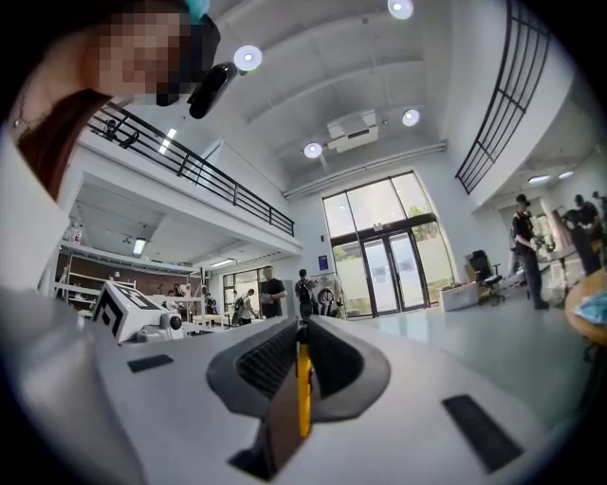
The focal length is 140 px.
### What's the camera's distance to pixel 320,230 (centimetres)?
Depth: 444.5 cm.

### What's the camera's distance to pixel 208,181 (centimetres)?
Depth: 233.9 cm.

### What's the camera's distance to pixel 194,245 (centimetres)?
Depth: 317.3 cm.

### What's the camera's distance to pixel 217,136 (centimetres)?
Depth: 286.3 cm.

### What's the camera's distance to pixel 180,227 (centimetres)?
Depth: 226.6 cm.

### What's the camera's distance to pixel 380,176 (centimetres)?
Depth: 405.0 cm.

